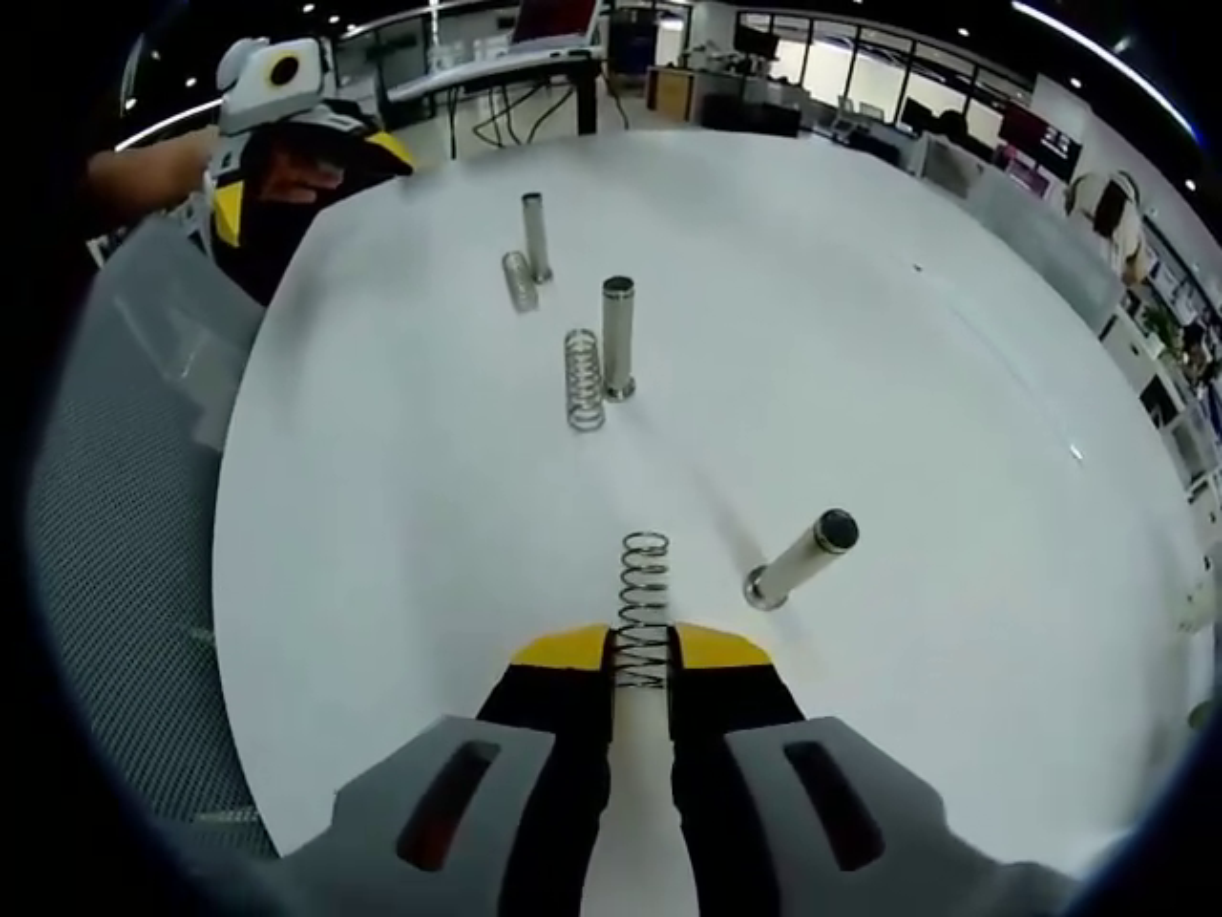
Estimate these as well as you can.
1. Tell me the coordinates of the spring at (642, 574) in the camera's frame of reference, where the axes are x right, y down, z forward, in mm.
[5, 45, 140]
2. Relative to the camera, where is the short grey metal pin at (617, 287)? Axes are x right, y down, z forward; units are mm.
[-3, -59, 141]
